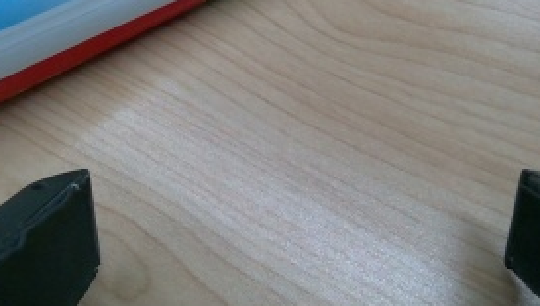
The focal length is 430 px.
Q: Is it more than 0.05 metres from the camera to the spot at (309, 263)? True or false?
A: true
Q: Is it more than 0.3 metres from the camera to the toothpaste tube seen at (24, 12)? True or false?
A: false
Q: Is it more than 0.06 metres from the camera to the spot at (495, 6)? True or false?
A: true
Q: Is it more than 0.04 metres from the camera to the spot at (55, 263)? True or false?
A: true
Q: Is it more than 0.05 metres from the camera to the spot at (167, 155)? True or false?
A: true
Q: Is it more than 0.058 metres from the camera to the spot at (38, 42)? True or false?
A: true
